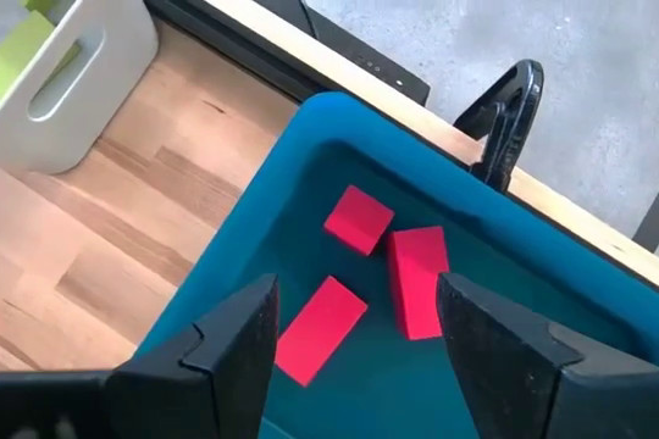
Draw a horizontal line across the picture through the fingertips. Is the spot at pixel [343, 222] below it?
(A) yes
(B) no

(B)

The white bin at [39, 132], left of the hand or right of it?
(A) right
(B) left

(B)

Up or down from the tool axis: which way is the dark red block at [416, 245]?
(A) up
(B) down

(B)

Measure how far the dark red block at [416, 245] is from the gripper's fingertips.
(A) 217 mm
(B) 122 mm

(B)

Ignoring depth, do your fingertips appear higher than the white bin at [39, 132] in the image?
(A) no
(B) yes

(A)

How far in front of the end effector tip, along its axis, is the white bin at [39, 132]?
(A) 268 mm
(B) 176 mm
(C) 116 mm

(C)

